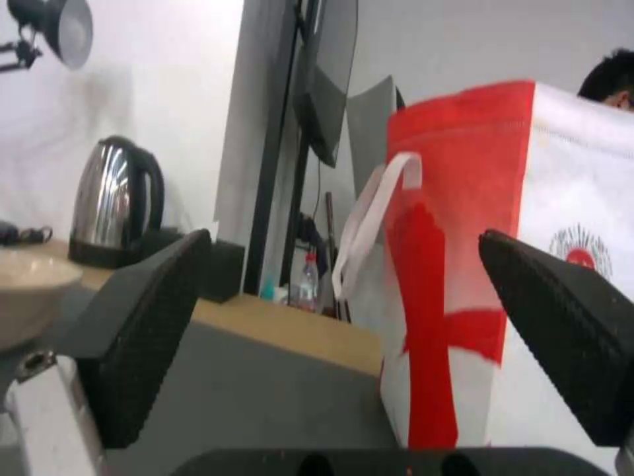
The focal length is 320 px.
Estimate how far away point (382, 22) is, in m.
2.642
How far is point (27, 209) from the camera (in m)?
0.919
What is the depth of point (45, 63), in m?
0.907
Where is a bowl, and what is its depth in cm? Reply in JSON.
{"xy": [30, 313], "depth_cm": 36.9}
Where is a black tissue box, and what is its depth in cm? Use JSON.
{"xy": [223, 270], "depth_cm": 75.1}
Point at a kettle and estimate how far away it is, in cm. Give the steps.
Location: (109, 229)
Endpoints: (76, 196), (163, 211)
Apparent size = √((163 - 76)² + (211 - 196)²) = 88 px
Real size ≈ 20.3 cm
Distance from the camera = focal length × real size / apparent size = 320 × 20.3 / 88 = 73.8 cm
